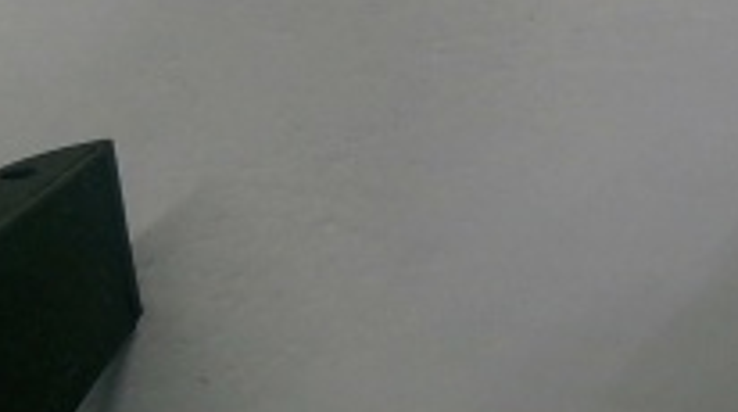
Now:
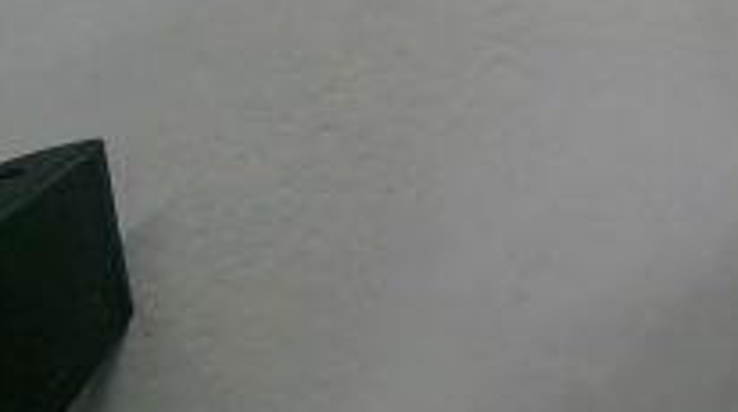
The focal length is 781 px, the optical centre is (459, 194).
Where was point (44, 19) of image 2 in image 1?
out of view
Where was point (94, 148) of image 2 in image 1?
on the gripper
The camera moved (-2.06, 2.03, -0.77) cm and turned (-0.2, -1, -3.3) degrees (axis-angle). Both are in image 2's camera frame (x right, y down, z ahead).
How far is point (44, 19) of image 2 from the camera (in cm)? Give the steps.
In image 1: out of view, so can't triangulate
Depth by eye ≈ 11.0 cm
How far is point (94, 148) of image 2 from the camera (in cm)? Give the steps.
In image 1: it moves with the camera, so can't triangulate
Depth by eye ≈ 8.0 cm
